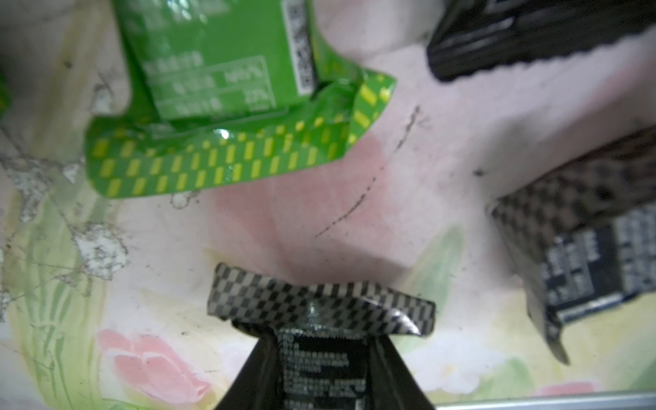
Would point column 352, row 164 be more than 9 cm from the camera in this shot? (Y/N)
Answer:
N
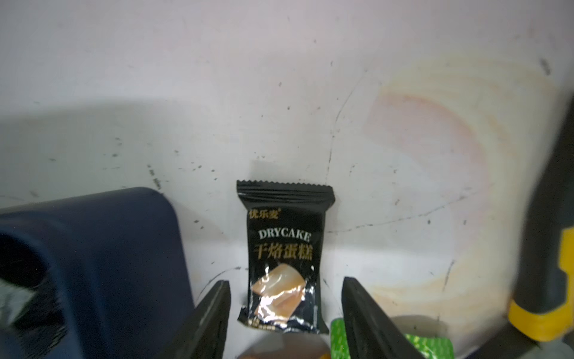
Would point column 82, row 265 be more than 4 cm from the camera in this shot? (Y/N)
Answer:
Y
